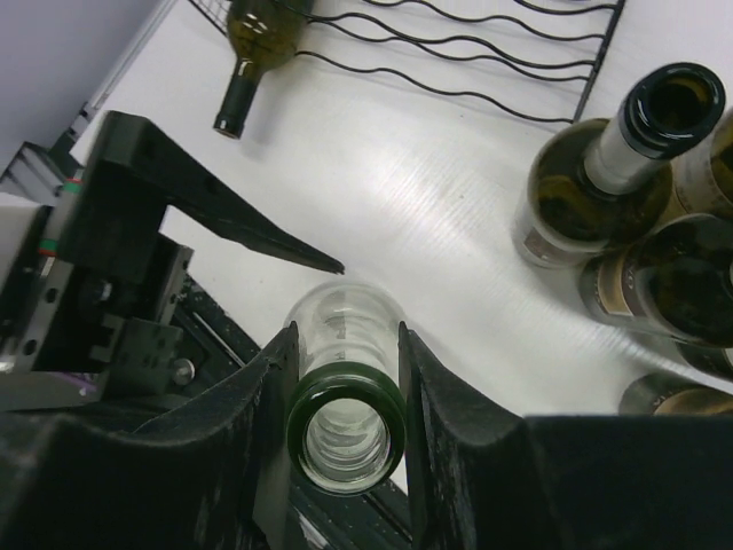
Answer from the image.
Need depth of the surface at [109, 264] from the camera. 7.3 inches.
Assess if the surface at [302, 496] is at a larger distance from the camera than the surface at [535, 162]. Yes.
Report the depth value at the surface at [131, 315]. 8.8 inches.
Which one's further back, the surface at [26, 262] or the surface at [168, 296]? The surface at [168, 296].
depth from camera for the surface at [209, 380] 20.0 inches.
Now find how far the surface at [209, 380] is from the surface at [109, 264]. 13.9 inches.
